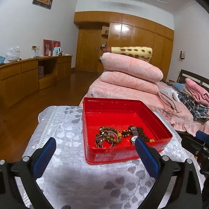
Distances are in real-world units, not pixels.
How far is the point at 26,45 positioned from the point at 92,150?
223.5 cm

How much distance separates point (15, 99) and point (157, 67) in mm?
3858

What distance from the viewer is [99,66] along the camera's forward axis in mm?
3528

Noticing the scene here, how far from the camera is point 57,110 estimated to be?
1.188 ft

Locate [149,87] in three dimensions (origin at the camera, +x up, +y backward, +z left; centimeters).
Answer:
(18.0, -92.9, -45.6)

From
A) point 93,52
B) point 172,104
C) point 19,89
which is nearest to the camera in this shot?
point 172,104

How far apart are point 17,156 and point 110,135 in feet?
2.791

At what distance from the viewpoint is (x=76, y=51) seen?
3.479 metres

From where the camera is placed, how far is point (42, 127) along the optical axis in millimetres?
264

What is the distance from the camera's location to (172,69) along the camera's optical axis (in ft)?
8.509

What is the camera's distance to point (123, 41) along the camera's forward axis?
2715 mm

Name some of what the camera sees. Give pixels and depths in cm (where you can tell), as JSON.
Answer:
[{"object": "long wooden cabinet", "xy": [23, 75], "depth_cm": 106.2}, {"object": "bed", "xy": [127, 90], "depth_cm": 91.2}, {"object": "darker bead string", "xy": [141, 133]}, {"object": "red box", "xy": [127, 154], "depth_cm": 20.0}, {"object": "grey leaf-patterned cloth", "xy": [79, 185], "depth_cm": 14.6}]

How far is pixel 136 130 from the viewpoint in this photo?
0.306 meters

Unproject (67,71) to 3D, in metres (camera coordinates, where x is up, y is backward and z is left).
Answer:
(0.927, -2.483, 0.982)

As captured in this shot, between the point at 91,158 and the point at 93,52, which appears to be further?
the point at 93,52

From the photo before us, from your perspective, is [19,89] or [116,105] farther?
[19,89]

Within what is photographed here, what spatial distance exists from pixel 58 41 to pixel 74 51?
1.117 meters

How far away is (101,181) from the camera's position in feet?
0.531
